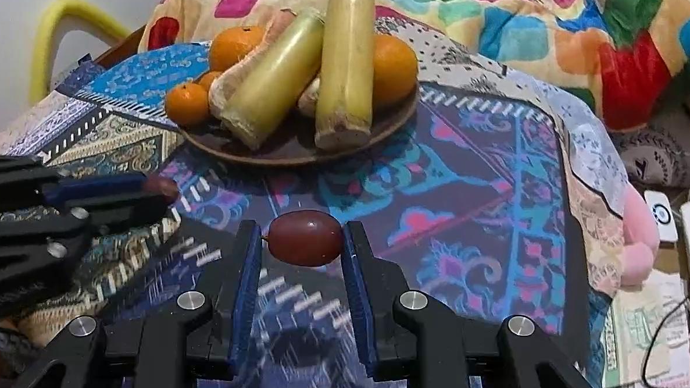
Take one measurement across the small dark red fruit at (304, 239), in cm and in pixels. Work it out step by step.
Real size ≈ 1.9 cm
Endpoints: (304, 210), (304, 266)
Size in pixels = 266 − 210 = 56 px
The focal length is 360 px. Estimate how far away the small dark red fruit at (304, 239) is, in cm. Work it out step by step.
Distance = focal length × real size ÷ size in pixels = 360 × 1.9 ÷ 56 = 12.2 cm
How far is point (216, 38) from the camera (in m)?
0.299
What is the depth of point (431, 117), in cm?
26.7
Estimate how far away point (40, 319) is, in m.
0.152
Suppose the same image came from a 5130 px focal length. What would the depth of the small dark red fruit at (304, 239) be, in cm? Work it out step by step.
Distance = focal length × real size ÷ size in pixels = 5130 × 1.9 ÷ 56 = 174.1 cm
